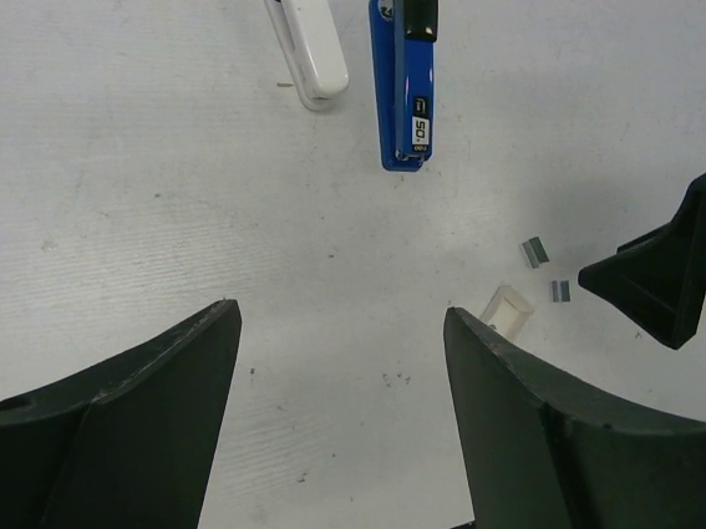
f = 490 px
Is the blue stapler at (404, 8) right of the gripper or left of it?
right
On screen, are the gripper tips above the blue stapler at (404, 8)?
no
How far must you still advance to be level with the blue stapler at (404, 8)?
26.9 centimetres
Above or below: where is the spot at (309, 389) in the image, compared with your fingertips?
below
